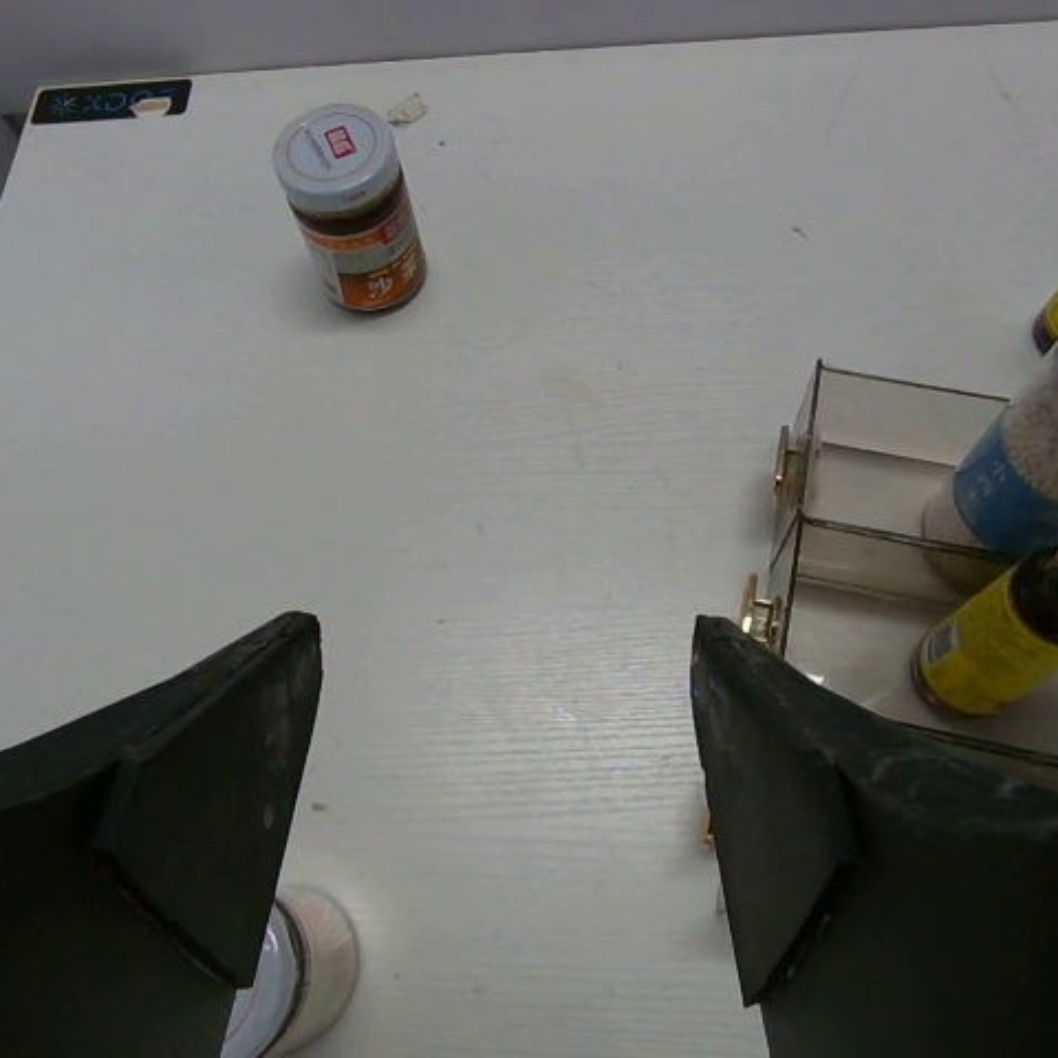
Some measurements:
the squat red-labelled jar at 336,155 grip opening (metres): 0.056
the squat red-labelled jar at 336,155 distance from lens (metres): 0.425
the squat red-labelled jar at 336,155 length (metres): 0.105
